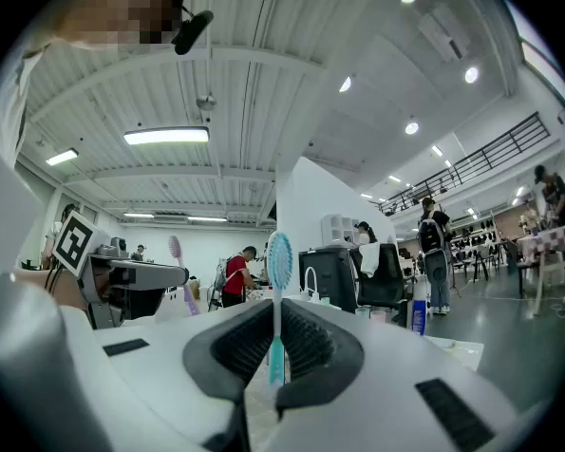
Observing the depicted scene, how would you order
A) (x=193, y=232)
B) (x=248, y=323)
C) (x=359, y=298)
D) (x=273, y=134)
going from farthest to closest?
(x=193, y=232) > (x=273, y=134) > (x=359, y=298) > (x=248, y=323)

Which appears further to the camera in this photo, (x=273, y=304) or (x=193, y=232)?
(x=193, y=232)

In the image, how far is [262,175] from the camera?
246.0 centimetres

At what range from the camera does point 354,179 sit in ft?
18.96

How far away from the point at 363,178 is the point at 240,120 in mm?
5705

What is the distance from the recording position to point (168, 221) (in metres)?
3.87

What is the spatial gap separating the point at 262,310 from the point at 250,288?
205.1cm

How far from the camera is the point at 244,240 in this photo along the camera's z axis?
4.50 metres

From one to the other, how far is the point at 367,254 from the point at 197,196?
364.5cm

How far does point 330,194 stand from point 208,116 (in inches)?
114.13

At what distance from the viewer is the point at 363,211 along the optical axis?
348.4cm

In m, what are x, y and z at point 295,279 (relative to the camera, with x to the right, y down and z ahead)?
(0.172, 0.692, 1.766)

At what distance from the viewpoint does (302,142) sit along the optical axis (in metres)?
1.63

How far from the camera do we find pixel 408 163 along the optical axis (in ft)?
14.00

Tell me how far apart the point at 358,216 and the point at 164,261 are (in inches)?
230.07

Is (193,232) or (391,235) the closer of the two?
(391,235)

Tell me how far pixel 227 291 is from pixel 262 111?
7.663ft

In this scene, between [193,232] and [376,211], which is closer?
[376,211]

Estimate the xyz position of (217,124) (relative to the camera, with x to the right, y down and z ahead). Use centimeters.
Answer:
(-80.5, -127.4, 148.7)

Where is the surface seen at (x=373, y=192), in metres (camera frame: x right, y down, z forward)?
(4.100, -1.529, 5.727)

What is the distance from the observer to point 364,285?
1.31 m

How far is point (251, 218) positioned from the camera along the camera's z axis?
435.4 centimetres

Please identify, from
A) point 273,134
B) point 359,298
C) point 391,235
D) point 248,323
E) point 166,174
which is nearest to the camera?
point 248,323
